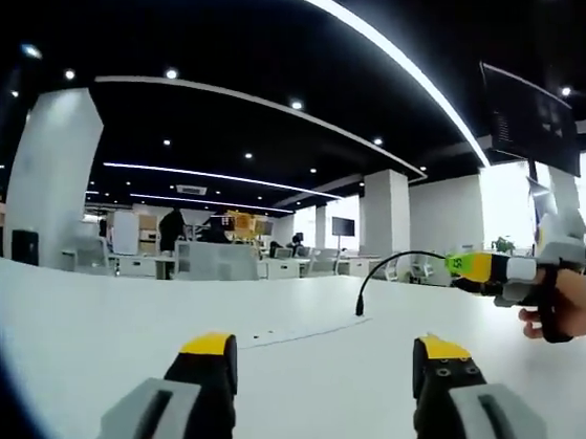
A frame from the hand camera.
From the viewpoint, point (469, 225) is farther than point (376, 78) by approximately 157 centimeters.
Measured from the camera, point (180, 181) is 524 centimeters away.
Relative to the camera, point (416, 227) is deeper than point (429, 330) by 458 centimeters.
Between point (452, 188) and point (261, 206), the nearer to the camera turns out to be point (452, 188).
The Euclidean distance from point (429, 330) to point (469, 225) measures 498 centimeters.
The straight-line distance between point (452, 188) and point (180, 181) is 677 centimeters.
